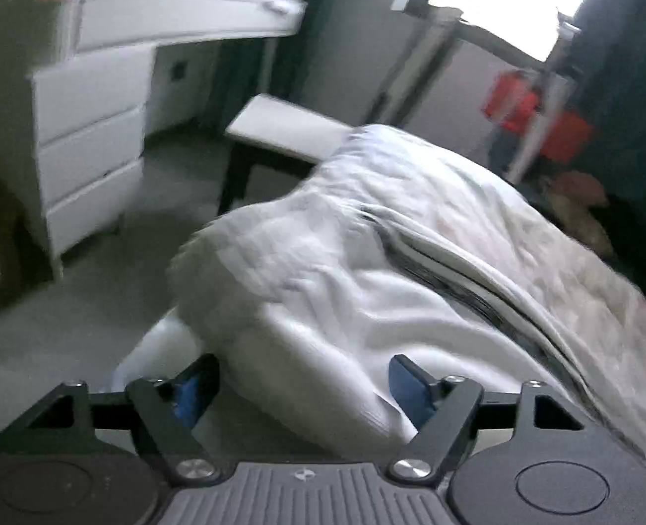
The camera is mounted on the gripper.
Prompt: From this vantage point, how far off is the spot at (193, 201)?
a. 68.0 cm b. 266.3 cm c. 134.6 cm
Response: c.

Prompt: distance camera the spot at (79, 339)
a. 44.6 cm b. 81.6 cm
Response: b.

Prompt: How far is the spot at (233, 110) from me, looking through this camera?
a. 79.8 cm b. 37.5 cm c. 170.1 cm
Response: c.

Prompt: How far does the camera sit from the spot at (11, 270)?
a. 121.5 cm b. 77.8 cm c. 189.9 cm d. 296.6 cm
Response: b.

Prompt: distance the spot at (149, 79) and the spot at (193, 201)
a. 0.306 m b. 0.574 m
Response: b.

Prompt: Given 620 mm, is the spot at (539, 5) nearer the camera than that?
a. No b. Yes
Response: a.

